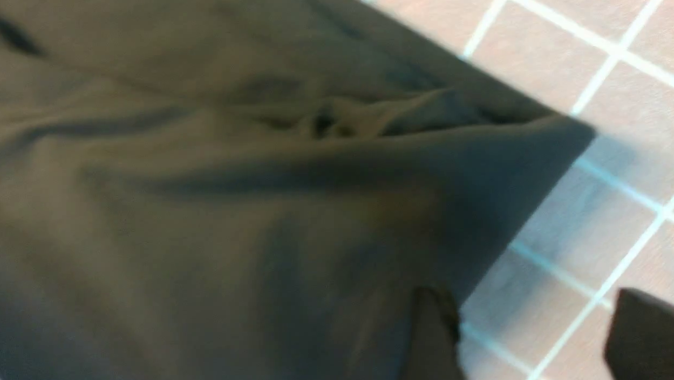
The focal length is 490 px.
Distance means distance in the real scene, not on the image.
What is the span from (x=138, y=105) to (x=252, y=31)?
0.055 metres

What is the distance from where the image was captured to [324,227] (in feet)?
0.611

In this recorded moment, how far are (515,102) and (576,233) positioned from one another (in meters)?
0.056

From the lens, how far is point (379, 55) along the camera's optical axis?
0.611ft

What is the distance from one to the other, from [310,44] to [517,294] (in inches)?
5.01

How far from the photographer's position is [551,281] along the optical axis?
0.189 meters

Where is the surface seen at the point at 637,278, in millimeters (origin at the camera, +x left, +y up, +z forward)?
(-111, -33, 180)

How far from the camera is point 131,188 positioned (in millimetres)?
200

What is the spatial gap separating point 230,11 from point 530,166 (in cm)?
12.9

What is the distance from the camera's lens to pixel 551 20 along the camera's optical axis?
7.29 inches

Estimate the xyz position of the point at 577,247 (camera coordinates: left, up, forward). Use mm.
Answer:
(-91, -22, 186)

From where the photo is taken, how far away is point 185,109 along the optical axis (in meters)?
0.197

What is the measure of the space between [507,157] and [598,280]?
0.061 metres

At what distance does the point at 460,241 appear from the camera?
18.2cm

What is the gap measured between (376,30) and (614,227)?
0.115 meters

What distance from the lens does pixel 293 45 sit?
0.191m

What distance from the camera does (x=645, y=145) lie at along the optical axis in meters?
0.177

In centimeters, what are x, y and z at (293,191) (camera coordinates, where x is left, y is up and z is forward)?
(1.6, -0.1, 18.7)
